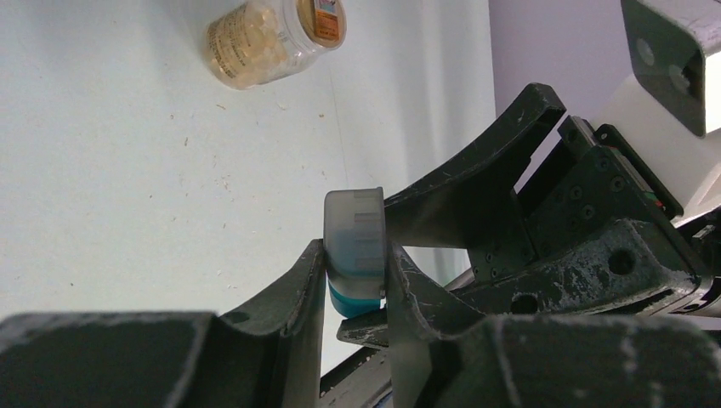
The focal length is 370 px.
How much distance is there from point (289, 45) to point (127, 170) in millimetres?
120

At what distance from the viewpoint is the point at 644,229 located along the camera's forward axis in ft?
0.36

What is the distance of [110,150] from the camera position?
0.678 ft

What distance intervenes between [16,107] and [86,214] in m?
0.06

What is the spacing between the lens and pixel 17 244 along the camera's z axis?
0.580ft

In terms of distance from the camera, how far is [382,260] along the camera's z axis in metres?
0.13

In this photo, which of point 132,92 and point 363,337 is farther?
point 132,92

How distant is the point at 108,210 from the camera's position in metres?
0.21

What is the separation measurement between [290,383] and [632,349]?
0.170ft

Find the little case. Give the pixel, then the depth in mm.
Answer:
(358, 225), 133 mm

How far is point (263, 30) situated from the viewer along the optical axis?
0.21 metres

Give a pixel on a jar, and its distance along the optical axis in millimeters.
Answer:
[276,39], 208 millimeters

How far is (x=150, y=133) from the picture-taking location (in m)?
0.22

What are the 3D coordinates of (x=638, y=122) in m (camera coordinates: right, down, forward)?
(0.105, -0.031, 0.139)

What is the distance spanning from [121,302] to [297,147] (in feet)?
0.56

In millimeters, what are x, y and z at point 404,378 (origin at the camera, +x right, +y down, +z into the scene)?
(9, 40, 83)

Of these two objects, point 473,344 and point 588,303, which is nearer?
point 473,344

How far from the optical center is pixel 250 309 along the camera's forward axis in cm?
8.1

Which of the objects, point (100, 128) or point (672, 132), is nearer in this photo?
point (672, 132)

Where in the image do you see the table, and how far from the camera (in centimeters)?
(128, 170), 21.4 centimeters
